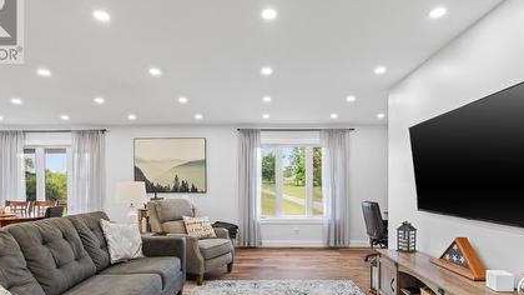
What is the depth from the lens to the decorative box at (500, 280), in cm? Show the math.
Opposite edges: (485, 280), (515, 280)
Actual span across the line of sight ≈ 19.2 cm
Span in the image = 515 − 485 = 30 px
Focal length ≈ 300 px
Distance from the camera = focal length × actual span ÷ span in the image = 300 × 19.2 ÷ 30 = 192.0 cm
